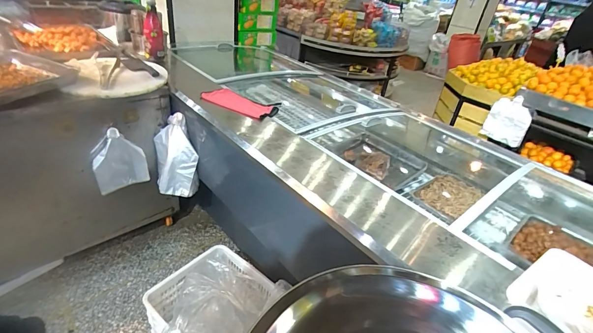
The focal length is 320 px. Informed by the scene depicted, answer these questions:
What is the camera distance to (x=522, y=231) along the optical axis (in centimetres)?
121.7

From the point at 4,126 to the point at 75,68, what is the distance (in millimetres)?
339

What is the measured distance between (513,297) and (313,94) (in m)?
1.794

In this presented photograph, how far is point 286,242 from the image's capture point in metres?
1.316

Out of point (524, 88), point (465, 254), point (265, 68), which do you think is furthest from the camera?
point (524, 88)

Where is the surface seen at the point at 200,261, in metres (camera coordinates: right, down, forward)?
(-0.362, 0.360, 1.216)

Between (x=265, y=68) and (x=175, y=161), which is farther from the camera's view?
(x=265, y=68)

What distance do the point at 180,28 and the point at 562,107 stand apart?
8.496 feet

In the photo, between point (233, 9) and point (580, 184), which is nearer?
point (580, 184)

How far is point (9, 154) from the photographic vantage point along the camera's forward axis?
1.142 m

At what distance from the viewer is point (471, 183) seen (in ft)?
4.667

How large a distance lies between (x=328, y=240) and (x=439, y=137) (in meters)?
0.911

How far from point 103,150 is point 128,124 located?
0.453 feet

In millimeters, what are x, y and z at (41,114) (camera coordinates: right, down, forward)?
(-898, -184, 1130)

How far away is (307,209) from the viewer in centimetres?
126.6

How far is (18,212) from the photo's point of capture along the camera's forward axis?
48.17 inches

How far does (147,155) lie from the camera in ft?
4.698

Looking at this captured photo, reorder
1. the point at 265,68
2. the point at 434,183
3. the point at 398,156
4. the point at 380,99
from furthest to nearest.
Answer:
the point at 265,68
the point at 380,99
the point at 398,156
the point at 434,183

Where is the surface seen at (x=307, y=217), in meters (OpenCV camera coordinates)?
(0.042, 0.202, 1.264)

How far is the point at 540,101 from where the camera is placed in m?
2.275

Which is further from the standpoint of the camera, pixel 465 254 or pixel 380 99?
pixel 380 99

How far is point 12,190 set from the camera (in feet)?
3.899

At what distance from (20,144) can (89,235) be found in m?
0.469
